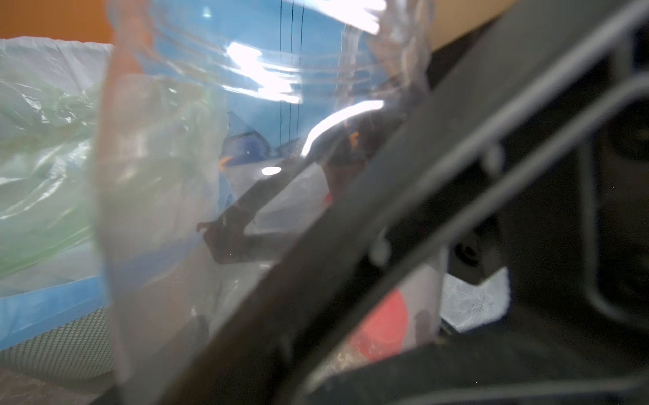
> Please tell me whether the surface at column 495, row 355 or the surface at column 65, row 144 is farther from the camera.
The surface at column 65, row 144.
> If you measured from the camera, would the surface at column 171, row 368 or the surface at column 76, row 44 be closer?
The surface at column 171, row 368.
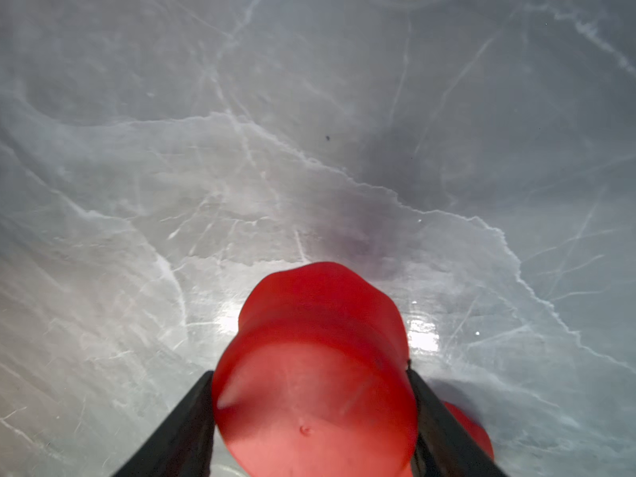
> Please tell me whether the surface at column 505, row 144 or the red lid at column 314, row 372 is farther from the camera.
The surface at column 505, row 144.
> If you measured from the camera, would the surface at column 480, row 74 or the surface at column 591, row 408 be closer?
The surface at column 480, row 74.
